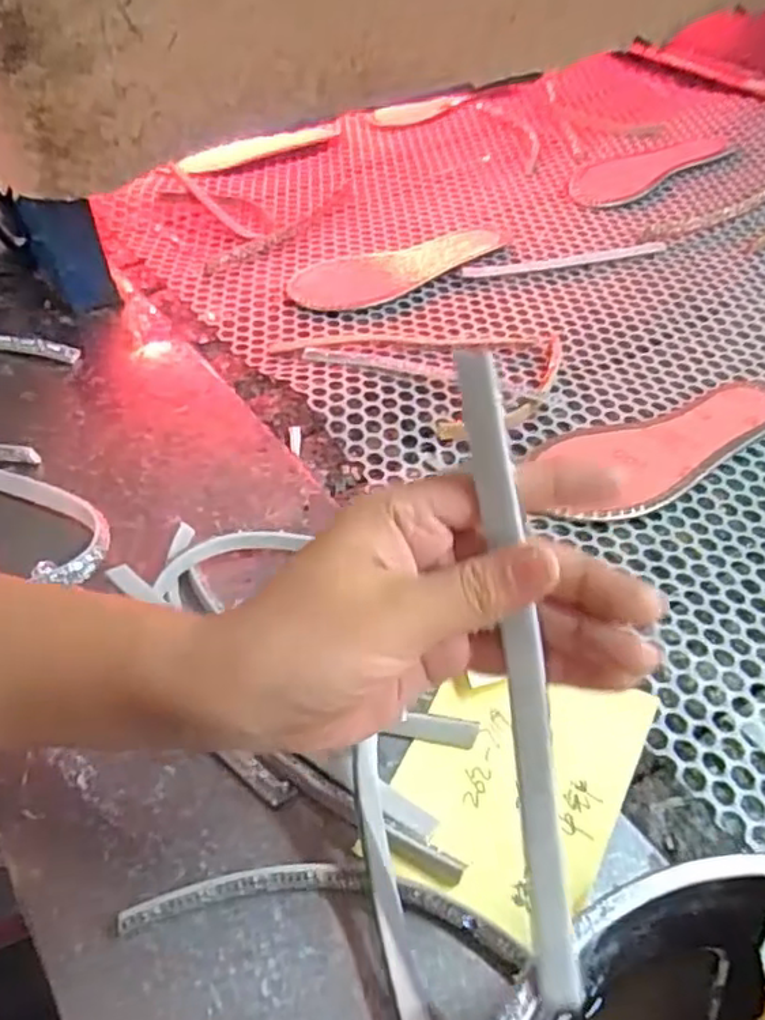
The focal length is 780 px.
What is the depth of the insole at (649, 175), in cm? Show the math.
Opposite edges: (568, 191), (734, 149)
Actual size ~ 18.7 cm
Apparent size = sqrt((734 - 568)**2 + (191 - 149)**2) = 171 px
Distance from the camera = focal length * actual size / apparent size = 780 * 18.7 / 171 = 85.3 cm
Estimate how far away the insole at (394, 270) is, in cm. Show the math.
Opposite edges: (285, 294), (503, 245)
Actual size ~ 20.6 cm
Apparent size = sqrt((503 - 285)**2 + (294 - 245)**2) = 223 px
Distance from the camera = focal length * actual size / apparent size = 780 * 20.6 / 223 = 72.1 cm
